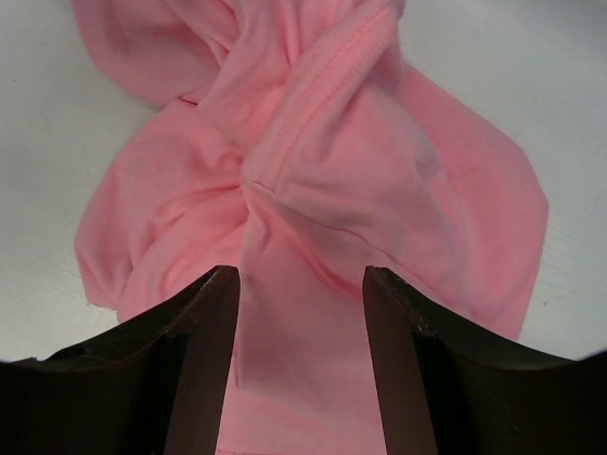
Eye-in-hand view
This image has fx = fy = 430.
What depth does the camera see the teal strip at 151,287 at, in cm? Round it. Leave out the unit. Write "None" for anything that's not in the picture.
None
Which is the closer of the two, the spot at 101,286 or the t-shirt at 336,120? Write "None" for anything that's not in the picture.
t-shirt at 336,120
